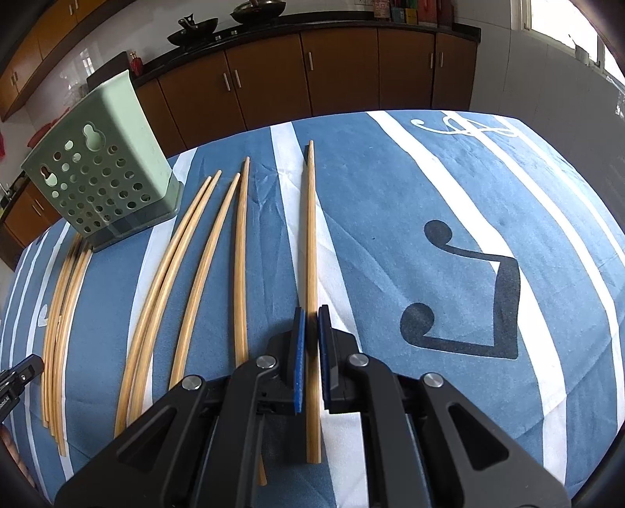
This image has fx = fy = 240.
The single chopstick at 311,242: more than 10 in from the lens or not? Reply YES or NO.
NO
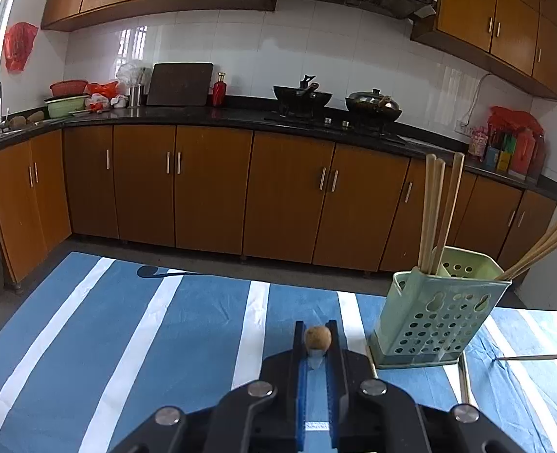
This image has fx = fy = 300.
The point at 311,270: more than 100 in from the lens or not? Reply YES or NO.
NO
